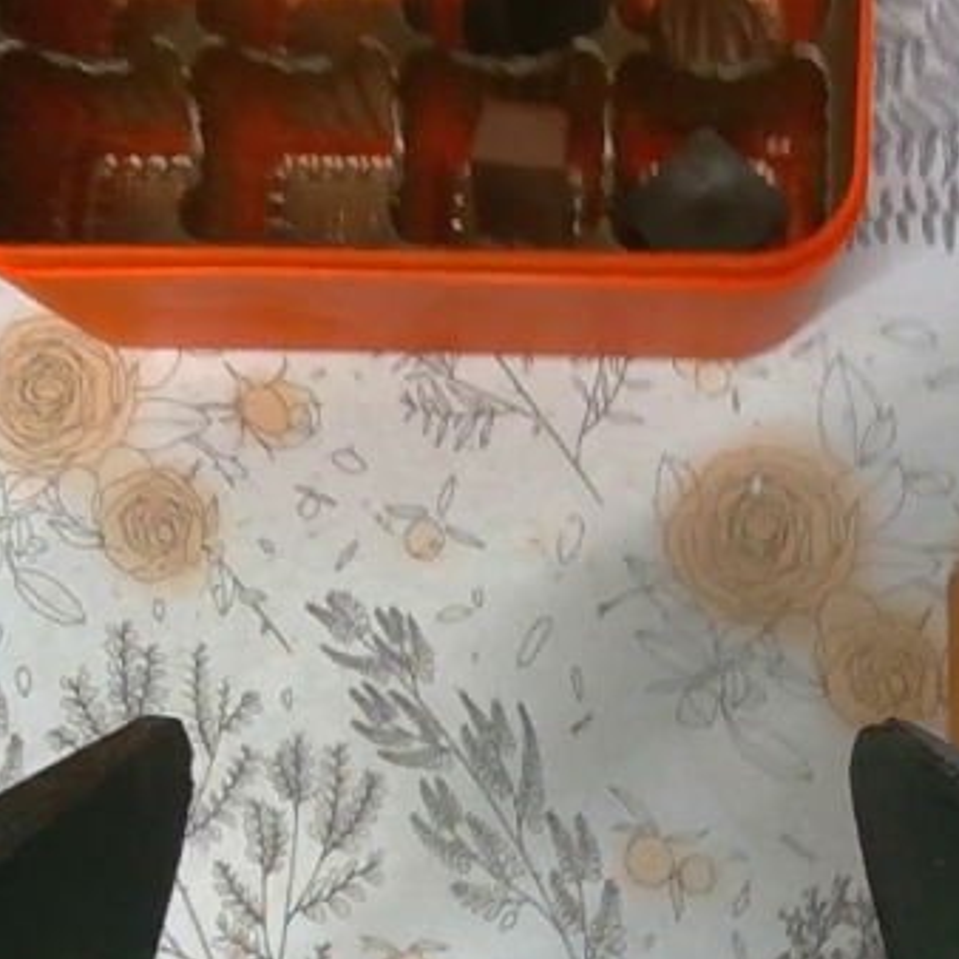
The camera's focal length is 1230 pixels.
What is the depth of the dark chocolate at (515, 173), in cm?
26.9
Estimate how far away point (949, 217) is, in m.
0.28
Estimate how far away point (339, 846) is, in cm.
28.4
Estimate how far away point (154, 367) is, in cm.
29.6
